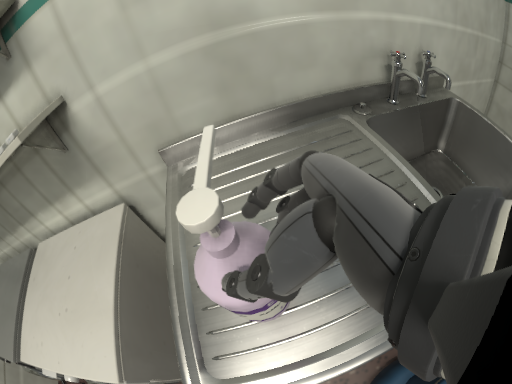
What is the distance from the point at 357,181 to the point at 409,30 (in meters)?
0.83

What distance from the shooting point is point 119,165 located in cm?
57.1

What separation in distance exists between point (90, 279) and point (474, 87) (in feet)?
6.51

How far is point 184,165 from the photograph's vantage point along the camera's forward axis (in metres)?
0.60

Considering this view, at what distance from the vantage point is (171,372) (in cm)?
45.7

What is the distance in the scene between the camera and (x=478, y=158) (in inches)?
21.93

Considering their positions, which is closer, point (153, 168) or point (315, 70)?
point (315, 70)

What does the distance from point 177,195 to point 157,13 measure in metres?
0.45

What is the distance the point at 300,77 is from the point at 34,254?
53.90 inches

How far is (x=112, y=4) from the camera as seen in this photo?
272 millimetres

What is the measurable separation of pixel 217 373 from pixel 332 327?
0.19m

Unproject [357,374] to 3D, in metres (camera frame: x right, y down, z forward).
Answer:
(0.516, 0.928, 0.737)

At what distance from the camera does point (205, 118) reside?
560mm

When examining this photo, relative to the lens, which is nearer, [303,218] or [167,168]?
[303,218]

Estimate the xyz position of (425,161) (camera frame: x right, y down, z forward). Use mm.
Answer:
(759, -137, 757)

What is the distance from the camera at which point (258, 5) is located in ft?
1.23

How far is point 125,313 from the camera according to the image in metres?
0.43

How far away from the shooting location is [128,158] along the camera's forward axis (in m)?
0.57

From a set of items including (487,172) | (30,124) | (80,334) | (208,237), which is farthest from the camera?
(487,172)

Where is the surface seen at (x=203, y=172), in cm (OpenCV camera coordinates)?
(-4.2, -1.6, 17.0)

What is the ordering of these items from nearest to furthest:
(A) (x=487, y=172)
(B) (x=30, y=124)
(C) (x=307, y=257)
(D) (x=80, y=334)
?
(C) (x=307, y=257)
(B) (x=30, y=124)
(D) (x=80, y=334)
(A) (x=487, y=172)

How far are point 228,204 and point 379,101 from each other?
0.61m

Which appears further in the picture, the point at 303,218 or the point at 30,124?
the point at 30,124
